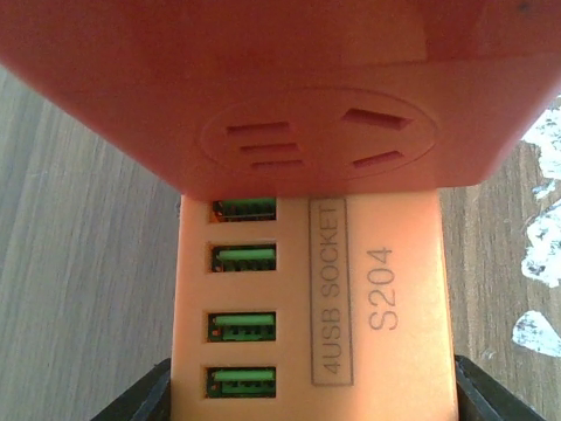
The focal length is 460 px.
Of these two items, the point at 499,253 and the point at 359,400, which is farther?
the point at 499,253

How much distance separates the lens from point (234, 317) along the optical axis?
0.275ft

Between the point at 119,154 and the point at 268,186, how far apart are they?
8.6 centimetres

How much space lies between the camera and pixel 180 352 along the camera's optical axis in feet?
0.28

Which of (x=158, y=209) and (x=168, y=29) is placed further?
(x=158, y=209)

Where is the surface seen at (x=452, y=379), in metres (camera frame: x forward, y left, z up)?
(0.076, -0.029, -0.029)

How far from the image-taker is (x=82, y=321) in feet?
0.45

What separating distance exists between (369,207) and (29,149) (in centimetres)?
13.4

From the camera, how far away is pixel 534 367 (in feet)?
0.31

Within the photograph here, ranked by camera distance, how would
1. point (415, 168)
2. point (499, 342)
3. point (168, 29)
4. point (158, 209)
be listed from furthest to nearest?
1. point (158, 209)
2. point (499, 342)
3. point (415, 168)
4. point (168, 29)

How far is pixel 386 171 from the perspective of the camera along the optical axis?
7.3cm

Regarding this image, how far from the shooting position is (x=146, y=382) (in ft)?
0.28

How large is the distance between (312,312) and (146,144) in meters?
0.04

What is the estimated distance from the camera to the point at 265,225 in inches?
3.35

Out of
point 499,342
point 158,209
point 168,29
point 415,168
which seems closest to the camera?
point 168,29

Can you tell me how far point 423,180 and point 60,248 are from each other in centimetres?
11.8

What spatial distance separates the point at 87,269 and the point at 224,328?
75 millimetres

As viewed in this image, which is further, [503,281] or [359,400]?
[503,281]

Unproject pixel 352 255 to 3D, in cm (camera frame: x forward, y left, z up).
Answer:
(8.1, -1.3, -0.8)

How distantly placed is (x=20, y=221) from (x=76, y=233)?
0.03m

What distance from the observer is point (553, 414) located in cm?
9.0

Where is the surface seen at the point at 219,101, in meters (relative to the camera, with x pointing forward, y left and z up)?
(0.053, 0.007, 0.012)

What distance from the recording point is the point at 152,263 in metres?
0.14
